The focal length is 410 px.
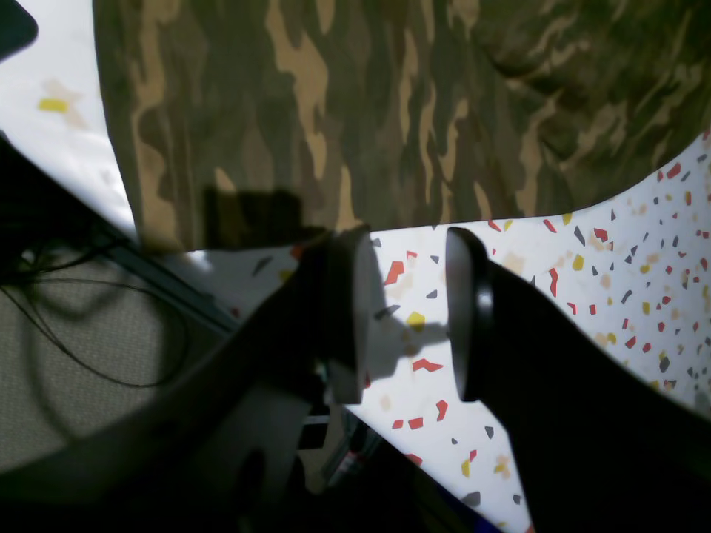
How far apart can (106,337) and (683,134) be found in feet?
3.44

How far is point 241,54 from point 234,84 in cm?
1.4

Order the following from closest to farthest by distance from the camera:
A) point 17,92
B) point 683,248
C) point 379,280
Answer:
point 17,92 < point 379,280 < point 683,248

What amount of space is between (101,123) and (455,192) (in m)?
0.18

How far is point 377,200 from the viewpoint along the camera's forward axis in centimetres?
22.6

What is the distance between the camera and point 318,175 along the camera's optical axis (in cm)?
21.4

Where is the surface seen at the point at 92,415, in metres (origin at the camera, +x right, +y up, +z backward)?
(-0.558, -0.321, -0.937)

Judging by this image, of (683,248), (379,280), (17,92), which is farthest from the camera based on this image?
(683,248)

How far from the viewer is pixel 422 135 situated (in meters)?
0.23

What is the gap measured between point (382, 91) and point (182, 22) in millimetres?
97

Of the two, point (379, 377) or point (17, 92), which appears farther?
point (379, 377)

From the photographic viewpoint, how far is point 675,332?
1.094 feet

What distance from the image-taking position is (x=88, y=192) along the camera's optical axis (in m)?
0.18

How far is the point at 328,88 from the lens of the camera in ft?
0.69

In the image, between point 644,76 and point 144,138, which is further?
point 644,76

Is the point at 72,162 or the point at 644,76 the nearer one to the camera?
the point at 72,162

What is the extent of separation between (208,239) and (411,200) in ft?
0.36

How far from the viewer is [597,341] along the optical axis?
0.30m

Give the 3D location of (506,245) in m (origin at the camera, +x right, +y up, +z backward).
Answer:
(0.102, 0.014, -0.263)

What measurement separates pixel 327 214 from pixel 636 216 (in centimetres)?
26.2

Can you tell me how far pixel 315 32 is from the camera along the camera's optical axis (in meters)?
0.20

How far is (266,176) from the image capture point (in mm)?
204

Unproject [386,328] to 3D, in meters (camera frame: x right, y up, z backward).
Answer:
(0.019, -0.036, -0.235)
